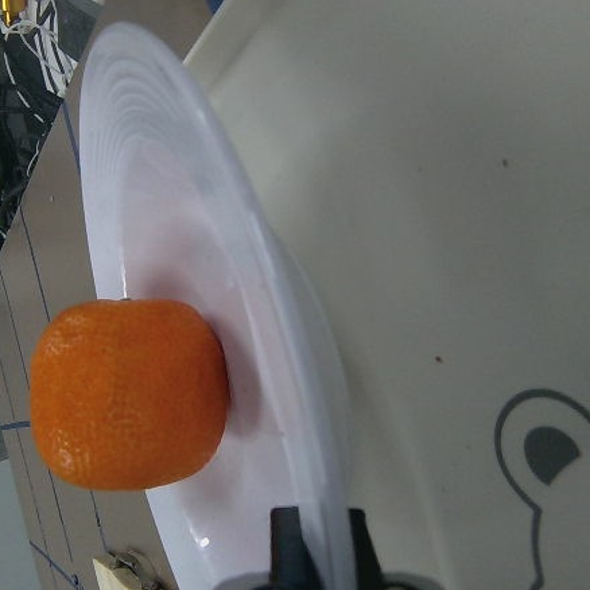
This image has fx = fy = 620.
**Question:** How far should I advance the hand so its fingertips are level with the orange?
**Answer:** Around 19mm

**Question:** In the camera on the hand, the orange is how much up or down from the gripper center line?
**Answer:** 37mm up

**Question:** Quick one: lateral offset from the jaws to the plate at pixel <177, 228>?
**Answer:** 46mm left

**Question:** Determine if the end effector, advanced 46mm along its pointing direction, would still be short of the plate at pixel <177, 228>.
**Answer:** Yep

**Question:** Tell me whether the plate at pixel <177, 228> is above or below the gripper axis in the wrist view, and how far.
**Answer:** 86mm up

**Question:** Would you say the orange is left or right of the gripper?
**Answer:** Left

